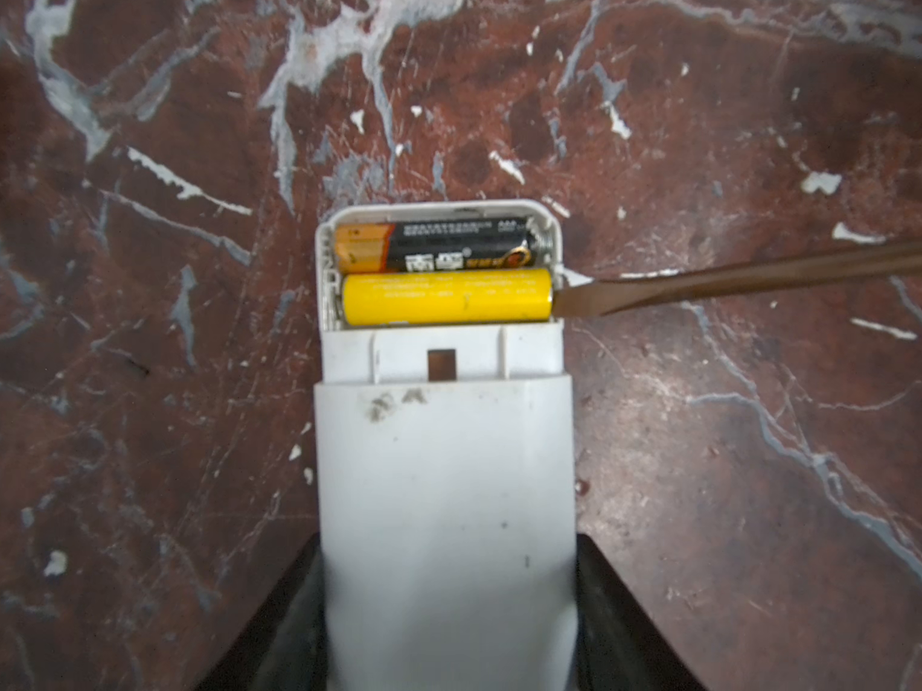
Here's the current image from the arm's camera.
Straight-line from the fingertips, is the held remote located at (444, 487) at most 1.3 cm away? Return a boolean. False
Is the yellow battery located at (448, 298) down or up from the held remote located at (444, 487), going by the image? Up.
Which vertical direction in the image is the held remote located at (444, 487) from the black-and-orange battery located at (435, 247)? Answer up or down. Down.
